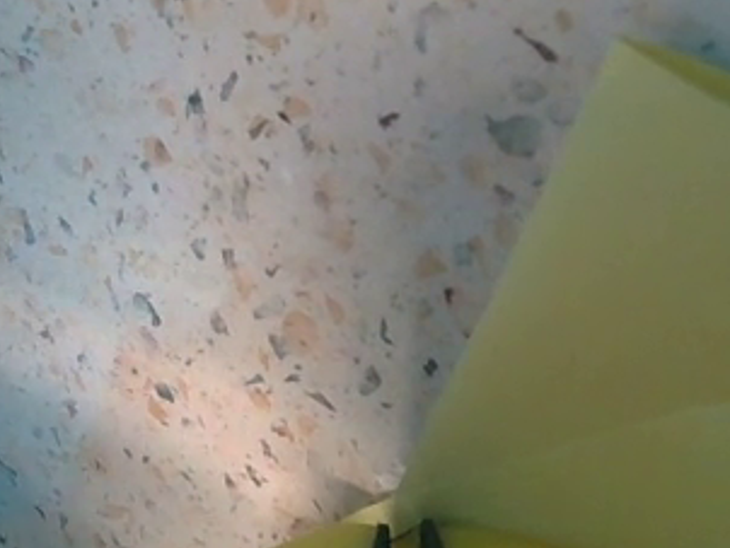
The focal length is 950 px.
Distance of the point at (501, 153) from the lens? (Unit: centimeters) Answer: 7.5 centimeters.
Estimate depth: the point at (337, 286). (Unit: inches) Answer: 3.6 inches.
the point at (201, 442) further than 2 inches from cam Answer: Yes.
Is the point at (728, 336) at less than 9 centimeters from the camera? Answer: Yes.
